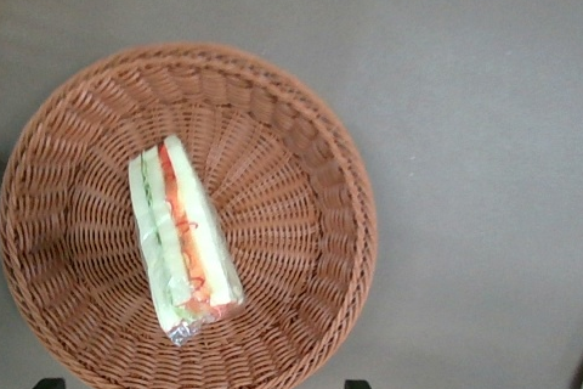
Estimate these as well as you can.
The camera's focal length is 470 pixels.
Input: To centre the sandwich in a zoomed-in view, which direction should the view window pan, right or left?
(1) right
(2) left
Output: (2) left
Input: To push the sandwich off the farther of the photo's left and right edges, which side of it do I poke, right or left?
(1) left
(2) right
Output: (1) left
